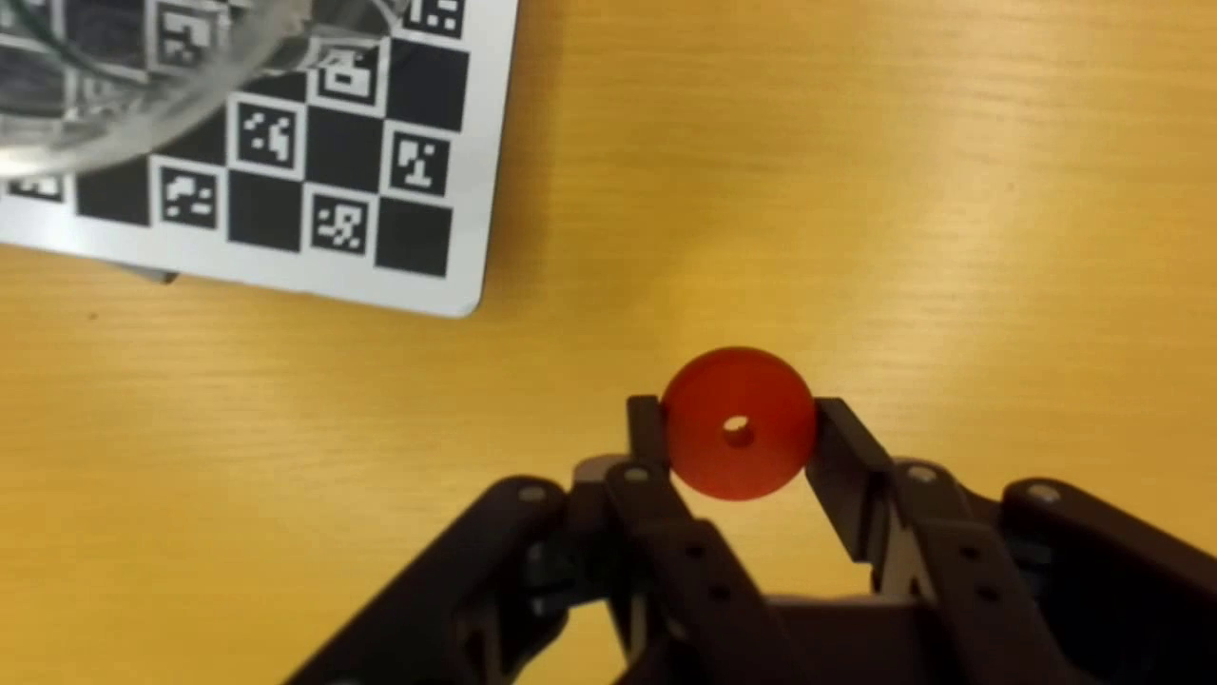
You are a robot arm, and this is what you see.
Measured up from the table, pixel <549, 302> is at 0.0 cm.
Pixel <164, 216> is 2.1 cm above the table.
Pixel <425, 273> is 2.2 cm above the table.
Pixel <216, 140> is 2.0 cm above the table.
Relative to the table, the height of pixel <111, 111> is 2.1 cm.
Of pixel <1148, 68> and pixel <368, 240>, pixel <1148, 68> is lower.
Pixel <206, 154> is 2.0 cm above the table.
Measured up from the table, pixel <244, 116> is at 1.9 cm.
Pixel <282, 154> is 2.0 cm above the table.
